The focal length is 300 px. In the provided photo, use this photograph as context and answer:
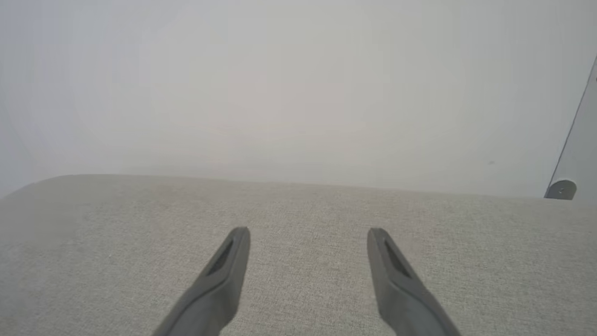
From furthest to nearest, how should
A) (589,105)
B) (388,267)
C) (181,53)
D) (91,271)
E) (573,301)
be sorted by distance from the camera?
(181,53), (589,105), (91,271), (573,301), (388,267)

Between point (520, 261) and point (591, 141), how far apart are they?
354mm

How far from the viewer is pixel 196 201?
40.6cm

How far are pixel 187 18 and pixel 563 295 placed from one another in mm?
639

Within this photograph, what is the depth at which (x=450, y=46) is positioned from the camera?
1.475 ft

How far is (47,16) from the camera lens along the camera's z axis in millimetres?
651

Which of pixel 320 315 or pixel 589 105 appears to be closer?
pixel 320 315

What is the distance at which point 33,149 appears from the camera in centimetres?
85.0

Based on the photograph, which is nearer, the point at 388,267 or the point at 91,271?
the point at 388,267

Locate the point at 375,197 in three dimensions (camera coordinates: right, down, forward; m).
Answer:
(0.095, 0.036, 0.366)

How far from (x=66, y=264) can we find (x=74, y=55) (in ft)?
1.797

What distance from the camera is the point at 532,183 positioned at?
0.488m

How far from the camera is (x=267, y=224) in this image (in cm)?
32.7

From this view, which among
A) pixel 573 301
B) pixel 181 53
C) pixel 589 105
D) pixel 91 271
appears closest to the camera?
pixel 573 301

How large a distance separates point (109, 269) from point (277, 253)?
174 millimetres

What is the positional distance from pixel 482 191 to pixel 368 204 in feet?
0.985

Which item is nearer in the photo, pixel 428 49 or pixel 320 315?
pixel 320 315

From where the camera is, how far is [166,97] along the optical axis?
648 millimetres

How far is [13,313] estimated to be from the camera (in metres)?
0.259

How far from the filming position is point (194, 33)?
1.868 ft

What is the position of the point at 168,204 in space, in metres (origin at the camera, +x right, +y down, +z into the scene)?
(-0.179, 0.050, 0.411)

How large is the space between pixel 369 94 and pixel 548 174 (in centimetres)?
32.4

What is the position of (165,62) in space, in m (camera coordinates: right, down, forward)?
(-0.259, -0.203, 0.615)
